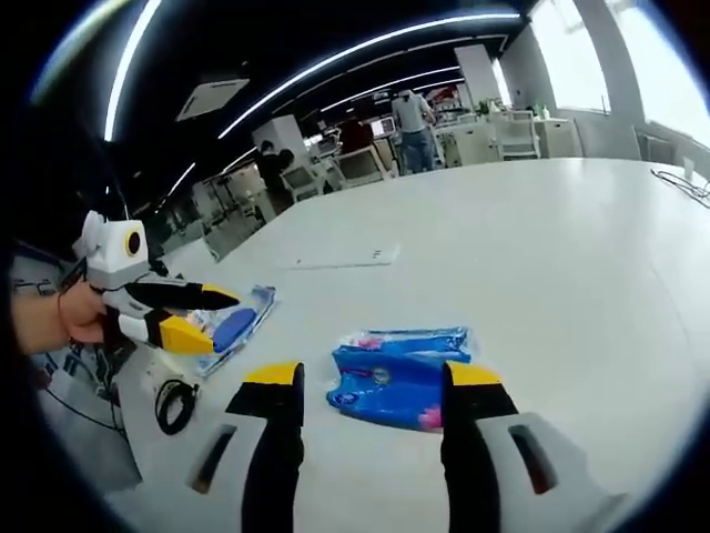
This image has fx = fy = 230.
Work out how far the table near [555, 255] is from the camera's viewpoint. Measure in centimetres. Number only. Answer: 26.2
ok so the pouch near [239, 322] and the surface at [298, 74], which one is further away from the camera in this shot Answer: surface at [298, 74]
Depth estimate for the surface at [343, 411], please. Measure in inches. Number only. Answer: 7.7
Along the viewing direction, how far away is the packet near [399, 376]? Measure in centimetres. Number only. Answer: 19.9
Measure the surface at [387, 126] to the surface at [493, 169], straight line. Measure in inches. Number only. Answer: 109.8
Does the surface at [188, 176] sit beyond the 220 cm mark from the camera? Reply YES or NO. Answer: YES
